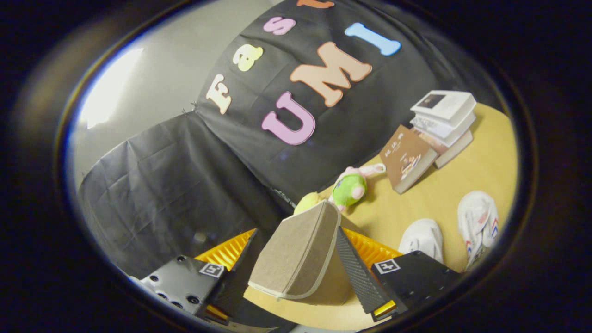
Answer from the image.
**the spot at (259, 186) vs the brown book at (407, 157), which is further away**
The spot at (259, 186), it's more distant.

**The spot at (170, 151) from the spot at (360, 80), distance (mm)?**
About 1321mm.

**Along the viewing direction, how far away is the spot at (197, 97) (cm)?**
I'd say 105.2cm.

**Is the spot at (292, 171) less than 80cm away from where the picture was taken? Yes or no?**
no

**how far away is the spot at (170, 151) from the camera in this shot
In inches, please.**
Maybe 31.3in.

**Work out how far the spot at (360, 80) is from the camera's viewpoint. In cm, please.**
60.4cm, roughly.

